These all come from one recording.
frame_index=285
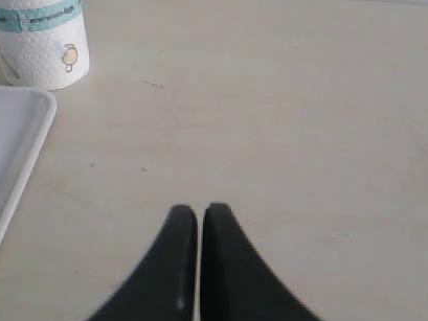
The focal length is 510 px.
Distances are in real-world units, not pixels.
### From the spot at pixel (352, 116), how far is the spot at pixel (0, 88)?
The actual distance between the spot at pixel (352, 116) and the spot at pixel (0, 88) is close to 0.308 m.

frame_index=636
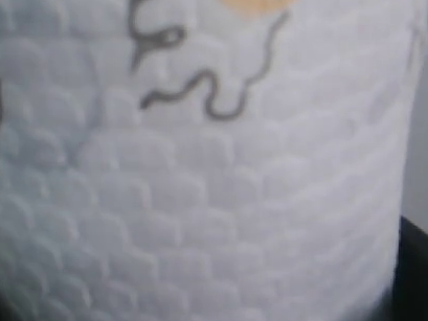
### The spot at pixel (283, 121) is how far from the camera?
As far as I can tell, the spot at pixel (283, 121) is 0.064 m from the camera.

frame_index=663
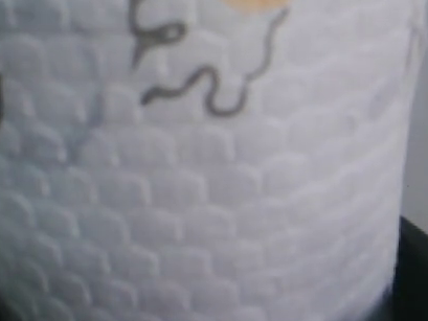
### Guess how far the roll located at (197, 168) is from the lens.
Looking through the camera, the roll located at (197, 168) is about 0.063 m away.

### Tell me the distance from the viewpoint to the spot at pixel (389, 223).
The distance from the camera to the spot at pixel (389, 223) is 0.082 m.

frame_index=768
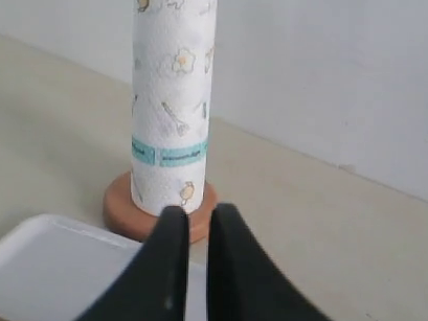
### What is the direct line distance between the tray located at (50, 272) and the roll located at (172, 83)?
In the real scene, the tray located at (50, 272) and the roll located at (172, 83) are separated by 0.210 m, point to point.

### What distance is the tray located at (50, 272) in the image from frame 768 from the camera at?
Seen from the camera, the tray located at (50, 272) in the image from frame 768 lies at a depth of 0.495 m.

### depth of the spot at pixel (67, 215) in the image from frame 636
The range from the camera to the spot at pixel (67, 215) in the image from frame 636 is 0.067 m.

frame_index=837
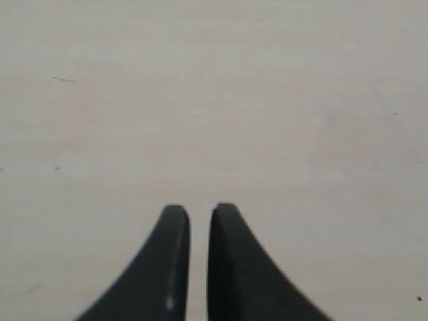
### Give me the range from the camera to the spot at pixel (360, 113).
The camera sees the spot at pixel (360, 113) at a depth of 0.434 m.

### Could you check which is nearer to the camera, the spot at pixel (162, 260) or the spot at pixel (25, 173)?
Weighing the spot at pixel (162, 260) against the spot at pixel (25, 173) for camera distance, the nearer is the spot at pixel (162, 260).

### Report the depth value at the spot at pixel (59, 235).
The picture puts the spot at pixel (59, 235) at a depth of 0.333 m.

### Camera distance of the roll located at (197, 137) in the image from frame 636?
The roll located at (197, 137) in the image from frame 636 has a depth from the camera of 0.062 m.

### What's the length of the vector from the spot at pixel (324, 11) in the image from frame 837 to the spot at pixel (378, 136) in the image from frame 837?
From the spot at pixel (324, 11) in the image from frame 837 to the spot at pixel (378, 136) in the image from frame 837 it is 0.218 m.

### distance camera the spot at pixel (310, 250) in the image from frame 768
From the lens, the spot at pixel (310, 250) in the image from frame 768 is about 0.563 m away.

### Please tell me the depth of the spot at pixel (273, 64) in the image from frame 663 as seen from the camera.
From the lens, the spot at pixel (273, 64) in the image from frame 663 is about 0.060 m away.

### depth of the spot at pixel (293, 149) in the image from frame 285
The spot at pixel (293, 149) in the image from frame 285 appears at a camera distance of 0.411 m.

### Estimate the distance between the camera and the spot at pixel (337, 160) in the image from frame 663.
The distance from the camera to the spot at pixel (337, 160) in the image from frame 663 is 0.069 m.

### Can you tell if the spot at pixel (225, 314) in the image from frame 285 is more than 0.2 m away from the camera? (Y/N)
N

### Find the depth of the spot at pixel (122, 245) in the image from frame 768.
The distance from the camera to the spot at pixel (122, 245) in the image from frame 768 is 0.533 m.

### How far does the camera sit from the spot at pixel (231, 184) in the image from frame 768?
From the lens, the spot at pixel (231, 184) in the image from frame 768 is about 0.657 m away.

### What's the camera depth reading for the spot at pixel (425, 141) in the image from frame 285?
As far as I can tell, the spot at pixel (425, 141) in the image from frame 285 is 0.424 m from the camera.

